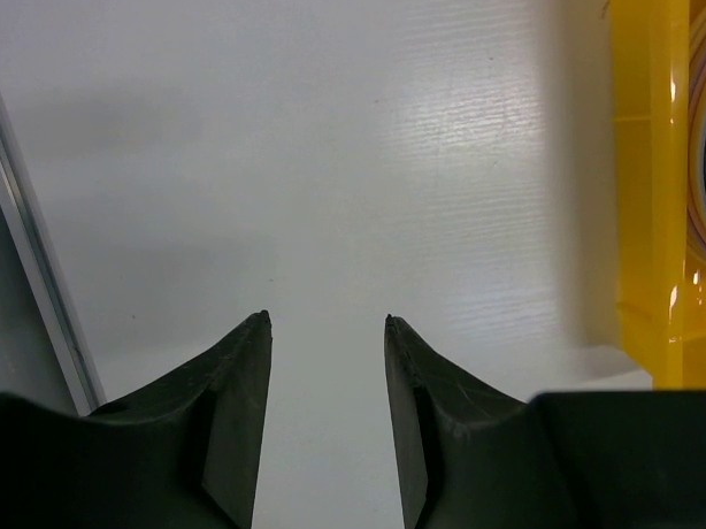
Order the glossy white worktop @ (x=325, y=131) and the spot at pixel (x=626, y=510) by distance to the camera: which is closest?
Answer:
Of the spot at pixel (x=626, y=510) and the glossy white worktop @ (x=325, y=131), the one nearer the lens is the spot at pixel (x=626, y=510).
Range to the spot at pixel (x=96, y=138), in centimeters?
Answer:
Relative to the camera, the spot at pixel (x=96, y=138) sits at a depth of 25.9 cm.
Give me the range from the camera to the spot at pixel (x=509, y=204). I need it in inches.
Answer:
The depth of the spot at pixel (x=509, y=204) is 11.4 in.
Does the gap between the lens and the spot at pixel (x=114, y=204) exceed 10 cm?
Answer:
Yes
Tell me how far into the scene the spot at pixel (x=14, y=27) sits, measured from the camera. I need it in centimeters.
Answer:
The spot at pixel (x=14, y=27) appears at a camera distance of 24.0 cm.
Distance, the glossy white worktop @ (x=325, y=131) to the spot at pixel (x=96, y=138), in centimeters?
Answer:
A straight line from the glossy white worktop @ (x=325, y=131) to the spot at pixel (x=96, y=138) would be 13.3 cm long.
